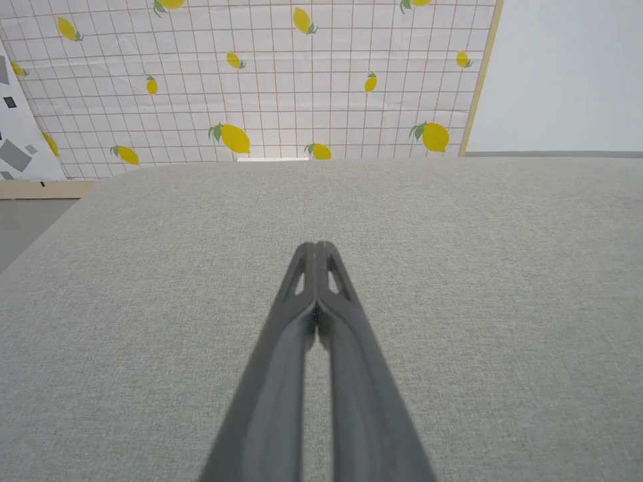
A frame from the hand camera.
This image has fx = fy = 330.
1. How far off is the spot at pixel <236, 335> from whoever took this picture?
Approximately 23.6 cm
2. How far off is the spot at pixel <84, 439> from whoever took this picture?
Approximately 18.5 cm
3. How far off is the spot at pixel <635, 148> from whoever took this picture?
Approximately 121.5 cm
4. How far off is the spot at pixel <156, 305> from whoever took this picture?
Approximately 25.7 cm
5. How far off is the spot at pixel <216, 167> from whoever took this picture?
Approximately 46.1 cm
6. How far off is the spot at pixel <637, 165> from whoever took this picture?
Approximately 47.4 cm
